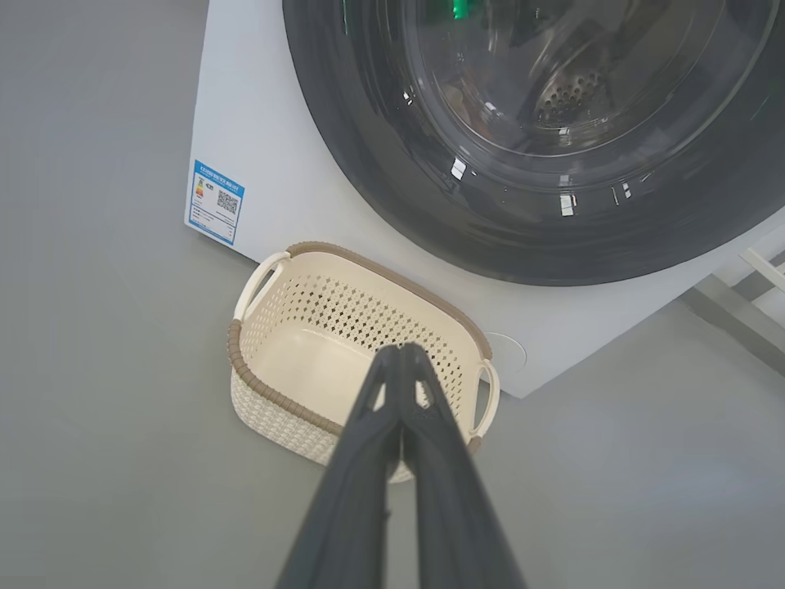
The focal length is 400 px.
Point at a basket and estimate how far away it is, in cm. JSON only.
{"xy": [334, 307], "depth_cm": 51.4}
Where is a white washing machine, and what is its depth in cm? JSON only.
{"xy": [548, 150], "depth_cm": 37.5}
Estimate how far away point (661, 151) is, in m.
0.343
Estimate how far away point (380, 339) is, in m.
0.537
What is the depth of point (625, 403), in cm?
75.1
